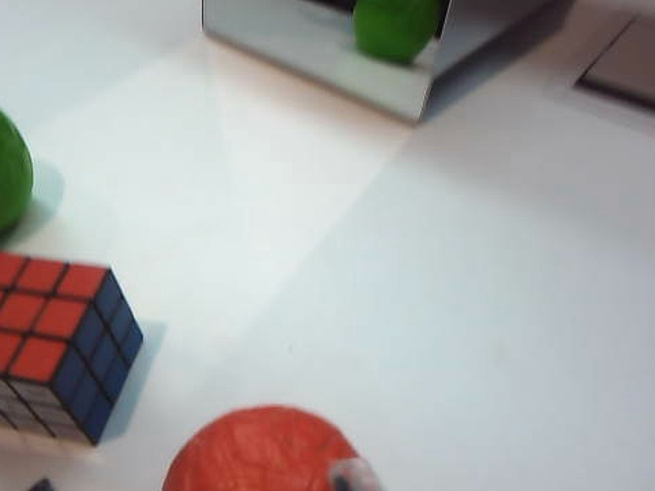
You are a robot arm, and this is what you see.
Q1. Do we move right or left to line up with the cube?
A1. Left.

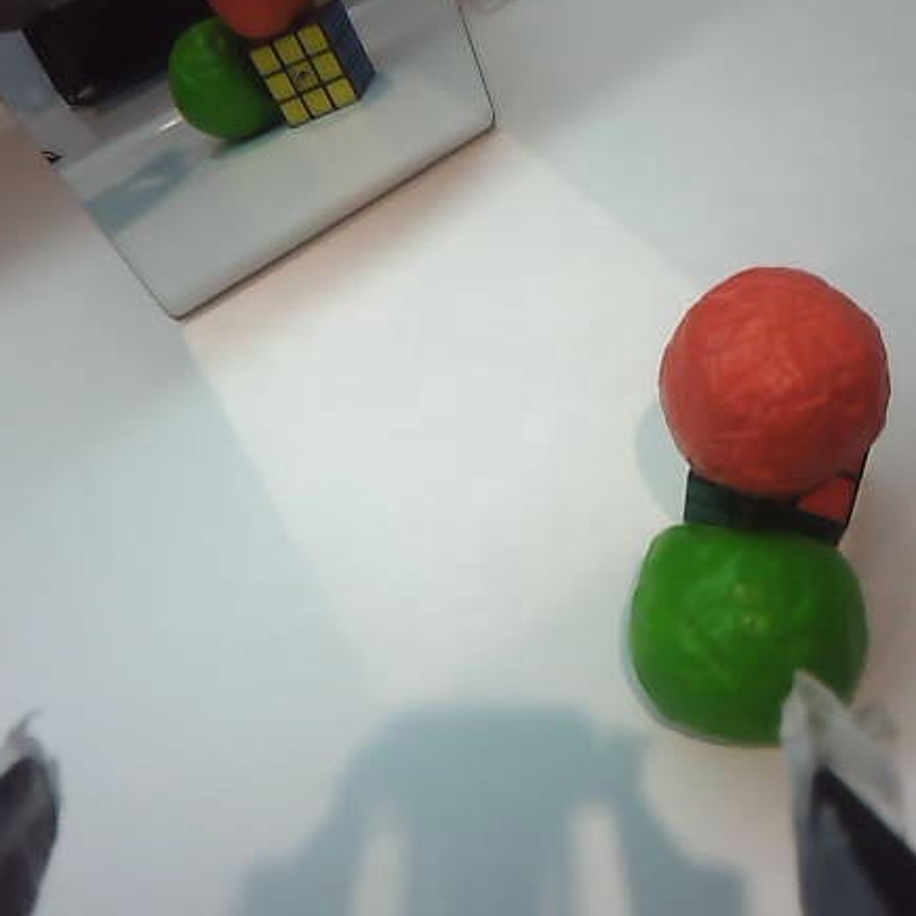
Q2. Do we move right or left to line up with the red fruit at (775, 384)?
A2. Right.

